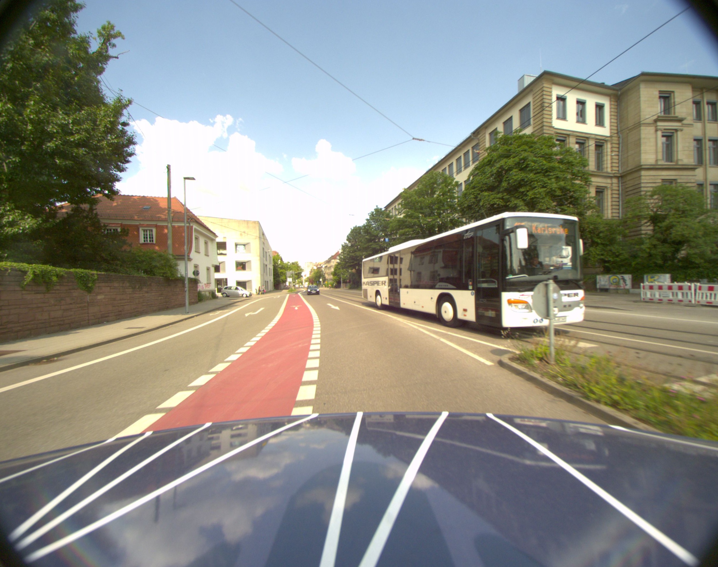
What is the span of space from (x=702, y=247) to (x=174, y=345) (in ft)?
95.1

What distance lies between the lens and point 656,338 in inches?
250

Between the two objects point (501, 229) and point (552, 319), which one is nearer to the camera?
point (552, 319)

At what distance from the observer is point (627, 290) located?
1929 centimetres

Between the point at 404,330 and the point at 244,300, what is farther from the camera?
the point at 244,300

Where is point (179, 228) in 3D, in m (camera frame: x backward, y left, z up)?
(-23.99, 17.26, 5.46)

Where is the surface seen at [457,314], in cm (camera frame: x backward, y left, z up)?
(-751, -289, -83)

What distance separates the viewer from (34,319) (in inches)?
348

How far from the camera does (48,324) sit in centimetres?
929

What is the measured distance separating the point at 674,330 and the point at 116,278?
73.4 feet

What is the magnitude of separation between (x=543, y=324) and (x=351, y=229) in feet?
198

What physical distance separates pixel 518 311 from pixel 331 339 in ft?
16.8

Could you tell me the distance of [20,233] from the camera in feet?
30.3

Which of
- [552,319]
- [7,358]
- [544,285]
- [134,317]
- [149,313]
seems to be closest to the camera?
[552,319]

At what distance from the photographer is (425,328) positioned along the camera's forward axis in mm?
8720

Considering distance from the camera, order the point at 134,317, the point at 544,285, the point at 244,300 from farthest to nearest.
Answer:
the point at 244,300 > the point at 134,317 > the point at 544,285

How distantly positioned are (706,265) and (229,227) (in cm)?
5505

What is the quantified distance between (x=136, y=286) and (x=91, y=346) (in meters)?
7.97

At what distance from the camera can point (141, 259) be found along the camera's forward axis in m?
17.2

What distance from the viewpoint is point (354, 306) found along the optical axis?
17274 mm

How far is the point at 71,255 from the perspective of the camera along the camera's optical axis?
1279 centimetres

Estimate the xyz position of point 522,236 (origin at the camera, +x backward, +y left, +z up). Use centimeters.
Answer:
(-518, -333, 103)

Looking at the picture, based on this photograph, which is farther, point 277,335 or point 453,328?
point 277,335
